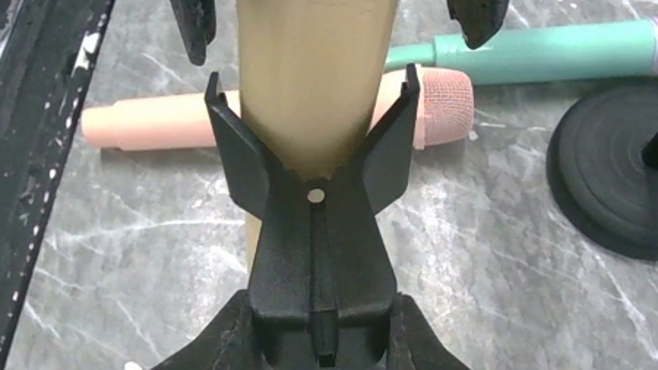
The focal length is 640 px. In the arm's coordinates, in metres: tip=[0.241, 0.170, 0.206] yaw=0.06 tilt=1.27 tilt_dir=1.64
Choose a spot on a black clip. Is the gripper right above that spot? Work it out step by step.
Black clip: pixel (323, 275)
Where the gripper would land: (326, 312)
Gap right in the image ≈ 0.001 m
Gap up in the image ≈ 0.002 m
Image right, in the arm's axes = (cos(yaw), sin(yaw)) = (cos(0.06), sin(0.06)) = (0.998, 0.060)
Image up, in the arm's axes = (-sin(yaw), cos(yaw)) = (-0.060, 0.998)
Move = gap right · image right + gap up · image up = 0.001 · (0.998, 0.060) + 0.002 · (-0.060, 0.998) = (0.001, 0.002) m
Target = tip + move = (0.241, 0.170) + (0.001, 0.002) = (0.242, 0.172) m
Length of the move = √(0.001² + 0.002²) = 0.002 m
Lined up (within 0.02 m)? 0.002 < 0.02, so yes
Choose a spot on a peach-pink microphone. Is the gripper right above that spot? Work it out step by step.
Peach-pink microphone: pixel (164, 122)
Where the gripper would land: (326, 312)
Gap right in the image ≈ -0.111 m
Gap up in the image ≈ 0.167 m
Image right, in the arm's axes = (cos(yaw), sin(yaw)) = (cos(0.06), sin(0.06)) = (0.998, 0.060)
Image up, in the arm's axes = (-sin(yaw), cos(yaw)) = (-0.060, 0.998)
Move = gap right · image right + gap up · image up = -0.111 · (0.998, 0.060) + 0.167 · (-0.060, 0.998) = (-0.121, 0.160) m
Target = tip + move = (0.241, 0.170) + (-0.121, 0.160) = (0.120, 0.330) m
Length of the move = √((-0.121)² + 0.160²) = 0.201 m
Lined up (within 0.02 m)? 0.201 ≥ 0.02, so no
